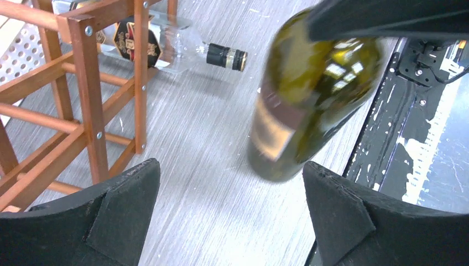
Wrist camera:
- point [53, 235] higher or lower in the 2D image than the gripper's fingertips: lower
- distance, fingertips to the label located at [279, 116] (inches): 1.9
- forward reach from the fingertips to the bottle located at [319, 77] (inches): 1.1
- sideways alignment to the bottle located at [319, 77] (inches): right 2.0
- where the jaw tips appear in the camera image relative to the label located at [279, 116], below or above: below
